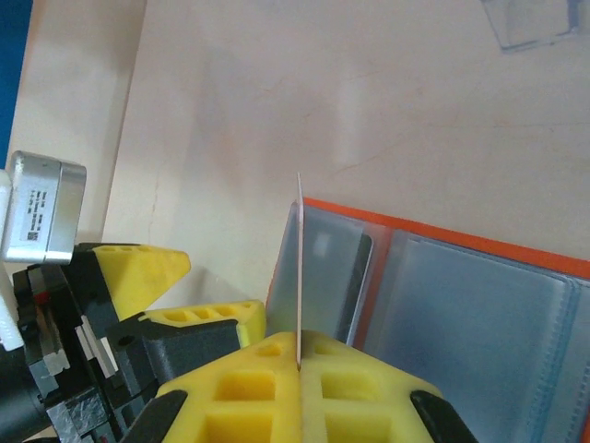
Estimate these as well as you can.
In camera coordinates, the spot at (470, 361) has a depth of 4.4 inches.
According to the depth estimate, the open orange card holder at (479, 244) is 4.8 inches from the camera.
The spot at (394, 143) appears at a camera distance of 6.2 inches.
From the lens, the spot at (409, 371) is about 5.0 inches away.
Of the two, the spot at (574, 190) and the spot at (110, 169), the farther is the spot at (110, 169).
